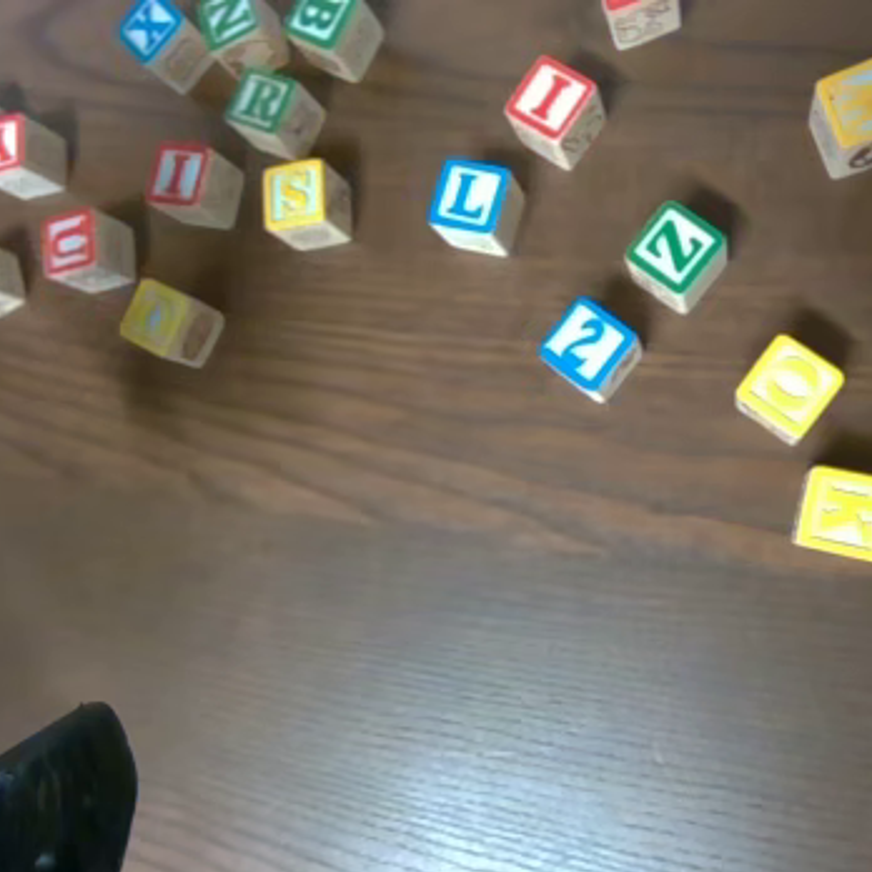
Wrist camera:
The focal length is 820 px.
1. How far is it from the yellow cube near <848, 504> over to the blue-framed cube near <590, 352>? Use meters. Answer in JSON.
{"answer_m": 0.113}
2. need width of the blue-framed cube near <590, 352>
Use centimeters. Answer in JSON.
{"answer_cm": 3.3}
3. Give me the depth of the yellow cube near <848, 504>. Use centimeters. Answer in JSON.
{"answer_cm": 29.7}
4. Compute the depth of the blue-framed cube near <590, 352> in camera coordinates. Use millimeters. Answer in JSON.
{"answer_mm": 325}
